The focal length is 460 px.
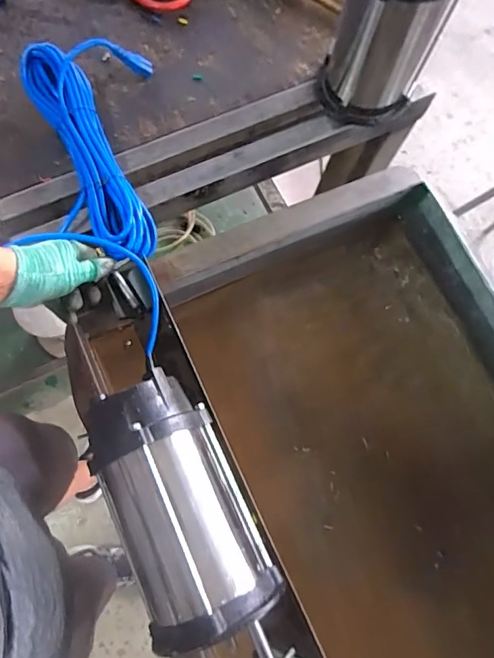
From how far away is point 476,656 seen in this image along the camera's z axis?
2.094ft

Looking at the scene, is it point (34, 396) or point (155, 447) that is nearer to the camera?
point (155, 447)

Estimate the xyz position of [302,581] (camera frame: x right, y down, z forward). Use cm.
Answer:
(8.3, 41.2, 72.7)

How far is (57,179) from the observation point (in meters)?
0.652

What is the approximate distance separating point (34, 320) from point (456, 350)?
96.0 centimetres

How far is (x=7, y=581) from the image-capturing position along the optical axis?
1.174 feet

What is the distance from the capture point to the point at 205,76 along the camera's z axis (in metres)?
0.731

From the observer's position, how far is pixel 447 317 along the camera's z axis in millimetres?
792

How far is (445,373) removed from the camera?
80.1 centimetres

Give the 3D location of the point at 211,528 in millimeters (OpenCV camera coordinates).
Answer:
(-38, 196, 430)

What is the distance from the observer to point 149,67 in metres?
0.710

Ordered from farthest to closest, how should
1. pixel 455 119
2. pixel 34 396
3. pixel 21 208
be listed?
1. pixel 455 119
2. pixel 34 396
3. pixel 21 208

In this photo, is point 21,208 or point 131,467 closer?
point 131,467

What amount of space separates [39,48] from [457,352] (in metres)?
0.796

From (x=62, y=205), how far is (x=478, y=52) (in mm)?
1762

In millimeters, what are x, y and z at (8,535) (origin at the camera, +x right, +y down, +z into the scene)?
(-219, 188, 382)

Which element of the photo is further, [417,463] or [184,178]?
[417,463]

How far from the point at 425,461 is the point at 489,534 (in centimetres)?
13.7

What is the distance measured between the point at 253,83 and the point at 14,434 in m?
0.629

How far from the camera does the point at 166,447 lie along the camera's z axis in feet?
1.443

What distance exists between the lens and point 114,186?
61.3cm

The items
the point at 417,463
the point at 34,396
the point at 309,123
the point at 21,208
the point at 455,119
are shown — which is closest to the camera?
the point at 21,208

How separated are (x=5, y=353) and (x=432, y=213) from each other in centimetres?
122.6
